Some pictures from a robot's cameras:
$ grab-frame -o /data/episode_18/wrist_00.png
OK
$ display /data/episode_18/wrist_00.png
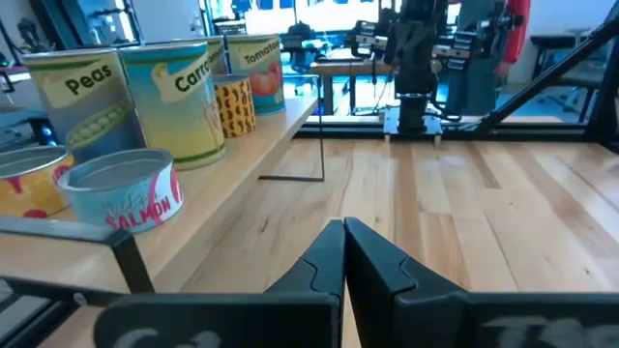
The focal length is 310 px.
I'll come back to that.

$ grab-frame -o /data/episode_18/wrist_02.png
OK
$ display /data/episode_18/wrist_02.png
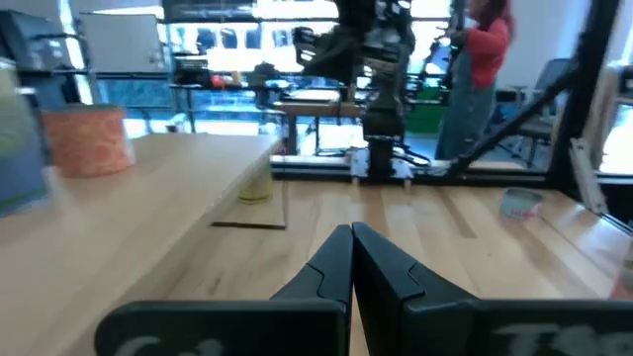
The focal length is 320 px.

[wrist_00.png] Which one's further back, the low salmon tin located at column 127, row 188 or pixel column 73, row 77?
Looks like pixel column 73, row 77.

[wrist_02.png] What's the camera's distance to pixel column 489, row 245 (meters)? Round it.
0.45 metres, roughly.

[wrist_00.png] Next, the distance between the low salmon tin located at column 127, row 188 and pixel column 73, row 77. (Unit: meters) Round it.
It's about 0.14 metres.

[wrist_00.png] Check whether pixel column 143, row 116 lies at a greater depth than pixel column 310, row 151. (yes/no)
no

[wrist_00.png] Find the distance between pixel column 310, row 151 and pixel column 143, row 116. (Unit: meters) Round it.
They're about 0.45 metres apart.

